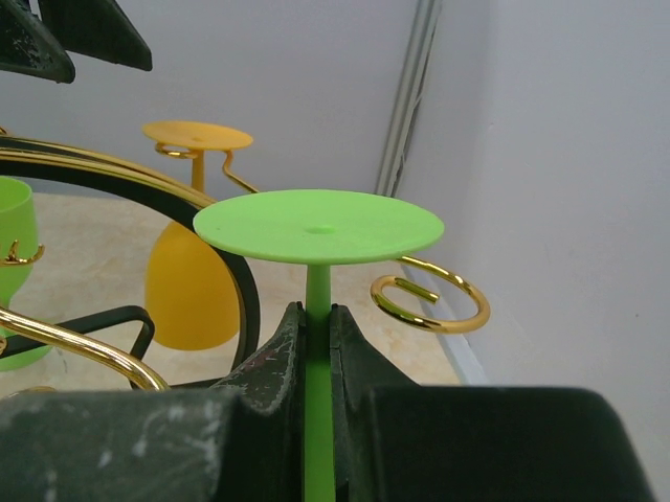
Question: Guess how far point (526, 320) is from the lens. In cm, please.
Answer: The depth is 42.9 centimetres.

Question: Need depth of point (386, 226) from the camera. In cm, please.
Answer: 11.7 centimetres.

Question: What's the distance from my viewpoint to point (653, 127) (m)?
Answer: 0.304 metres from the camera.

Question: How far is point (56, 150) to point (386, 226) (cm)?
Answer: I get 12.7 centimetres.

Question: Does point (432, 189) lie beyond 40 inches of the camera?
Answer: no

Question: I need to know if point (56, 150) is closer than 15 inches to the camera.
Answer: yes

